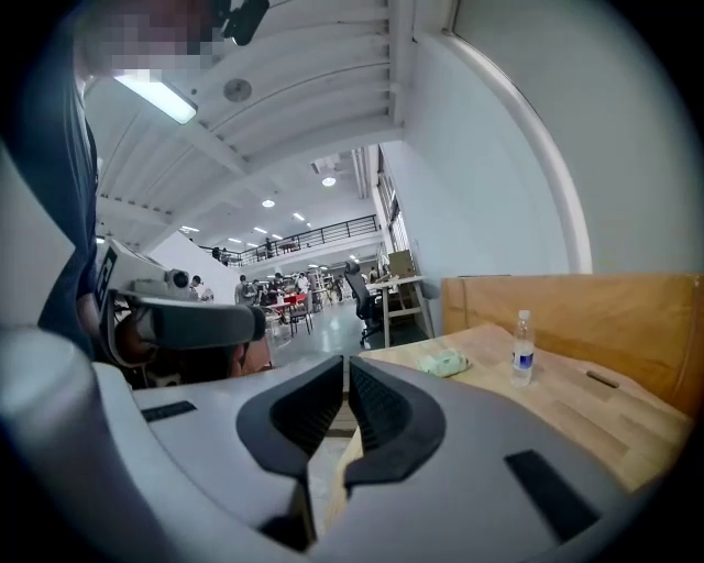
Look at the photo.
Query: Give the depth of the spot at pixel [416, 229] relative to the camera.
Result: About 226.0 cm.
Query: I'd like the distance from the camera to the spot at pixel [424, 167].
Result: About 141.5 cm.
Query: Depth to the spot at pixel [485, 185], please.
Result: About 70.3 cm.
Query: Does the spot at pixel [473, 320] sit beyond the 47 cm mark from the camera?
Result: Yes.
